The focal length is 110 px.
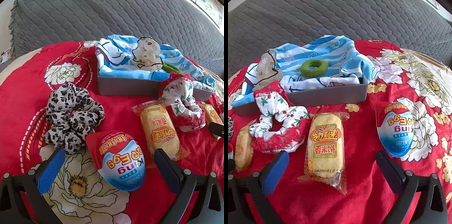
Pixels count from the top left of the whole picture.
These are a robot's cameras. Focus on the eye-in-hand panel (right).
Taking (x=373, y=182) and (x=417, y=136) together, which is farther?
(x=417, y=136)

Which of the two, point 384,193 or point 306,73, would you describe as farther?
point 306,73

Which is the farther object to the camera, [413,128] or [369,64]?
[369,64]

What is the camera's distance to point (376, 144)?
0.123 m

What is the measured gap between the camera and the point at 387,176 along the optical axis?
7.6 cm

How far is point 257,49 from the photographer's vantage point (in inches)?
15.76

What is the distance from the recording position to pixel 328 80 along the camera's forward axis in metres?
0.138

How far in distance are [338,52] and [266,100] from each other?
0.799ft

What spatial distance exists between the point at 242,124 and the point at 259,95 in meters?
0.130

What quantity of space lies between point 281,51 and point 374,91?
1.024 ft

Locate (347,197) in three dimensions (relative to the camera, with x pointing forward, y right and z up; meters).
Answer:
(0.084, 0.010, -0.090)

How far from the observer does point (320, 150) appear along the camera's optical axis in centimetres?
10.3

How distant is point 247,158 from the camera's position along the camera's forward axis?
0.105 meters

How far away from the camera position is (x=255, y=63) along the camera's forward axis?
218mm

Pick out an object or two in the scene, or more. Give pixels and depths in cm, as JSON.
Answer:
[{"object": "crinkly-wrapped oblong rice cake", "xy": [325, 148], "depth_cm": 10.4}]

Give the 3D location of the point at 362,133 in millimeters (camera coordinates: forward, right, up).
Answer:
(134, 29, -28)

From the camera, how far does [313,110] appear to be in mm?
171

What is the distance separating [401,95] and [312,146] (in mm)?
168
